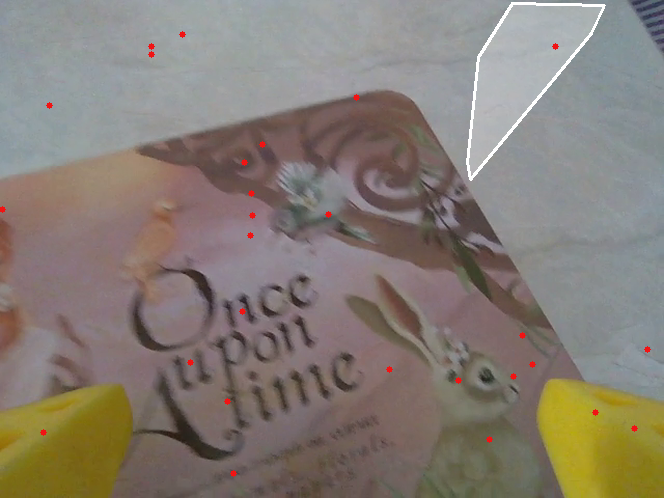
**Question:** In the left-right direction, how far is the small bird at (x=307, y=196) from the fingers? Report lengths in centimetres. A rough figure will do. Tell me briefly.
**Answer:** It comes to 1 cm left.

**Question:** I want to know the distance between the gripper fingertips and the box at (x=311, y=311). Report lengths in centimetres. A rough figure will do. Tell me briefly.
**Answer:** Around 4 cm to the box at (x=311, y=311).

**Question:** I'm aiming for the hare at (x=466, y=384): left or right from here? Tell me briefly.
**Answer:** Right.

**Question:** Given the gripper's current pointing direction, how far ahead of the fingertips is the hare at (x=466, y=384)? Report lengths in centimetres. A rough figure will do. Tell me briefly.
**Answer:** Approximately 2 cm.

